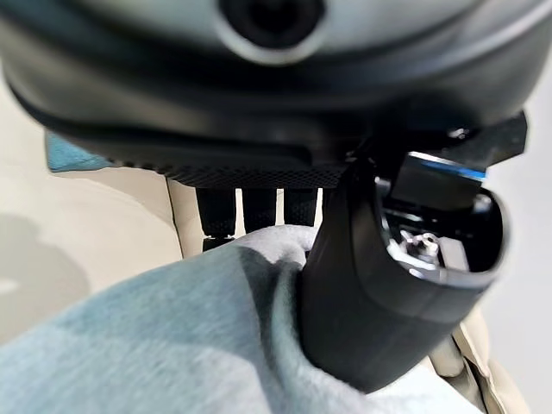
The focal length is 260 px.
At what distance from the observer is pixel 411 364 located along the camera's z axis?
6.6 cm

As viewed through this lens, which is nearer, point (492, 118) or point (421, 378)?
point (492, 118)

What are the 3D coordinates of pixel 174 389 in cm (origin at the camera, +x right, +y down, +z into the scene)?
(-2.6, 4.0, 6.0)

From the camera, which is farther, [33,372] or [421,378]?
[421,378]

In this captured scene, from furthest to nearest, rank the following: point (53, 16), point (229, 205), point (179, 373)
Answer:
point (229, 205) → point (179, 373) → point (53, 16)

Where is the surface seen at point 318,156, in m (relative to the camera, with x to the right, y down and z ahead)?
(0.008, -0.016, 0.068)

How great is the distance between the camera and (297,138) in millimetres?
62

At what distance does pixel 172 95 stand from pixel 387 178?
1.89 inches

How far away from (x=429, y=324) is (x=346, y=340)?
0.019 metres

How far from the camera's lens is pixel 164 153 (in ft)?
0.218

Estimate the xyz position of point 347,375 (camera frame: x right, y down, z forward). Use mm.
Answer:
(15, 41, 68)

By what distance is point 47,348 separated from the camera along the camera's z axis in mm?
62

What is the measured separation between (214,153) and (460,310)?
66 millimetres

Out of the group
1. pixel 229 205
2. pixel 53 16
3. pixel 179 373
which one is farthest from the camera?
pixel 229 205

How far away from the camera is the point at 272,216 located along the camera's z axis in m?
0.137

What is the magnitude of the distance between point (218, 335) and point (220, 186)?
4.7 centimetres

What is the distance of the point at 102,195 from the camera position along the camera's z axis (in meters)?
0.357

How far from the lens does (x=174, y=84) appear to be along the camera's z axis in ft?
0.164

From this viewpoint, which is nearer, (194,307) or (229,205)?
(194,307)

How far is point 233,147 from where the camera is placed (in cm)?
6.6

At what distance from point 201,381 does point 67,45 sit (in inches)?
2.85

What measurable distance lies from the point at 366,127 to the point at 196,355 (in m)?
0.067

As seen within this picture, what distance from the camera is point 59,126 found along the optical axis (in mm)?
62
